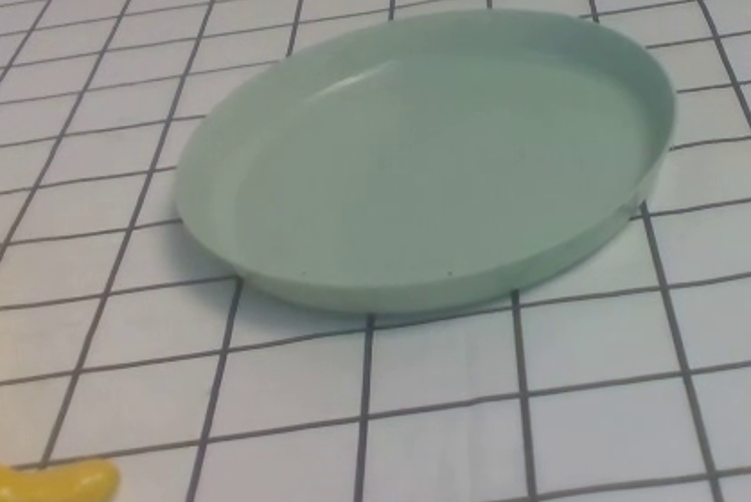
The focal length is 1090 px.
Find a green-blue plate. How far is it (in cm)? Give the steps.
Position in the image: (419, 162)
Edge pixels: (174, 203), (675, 128)
Size in pixels = sqrt((675 - 174)^2 + (203 - 128)^2) = 507 px
Real size ≈ 18.6 cm
Depth = focal length * real size / size in pixels = 1090 * 18.6 / 507 = 40.0 cm
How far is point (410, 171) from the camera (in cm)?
42.7
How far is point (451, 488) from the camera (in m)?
0.312
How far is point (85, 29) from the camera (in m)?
0.560
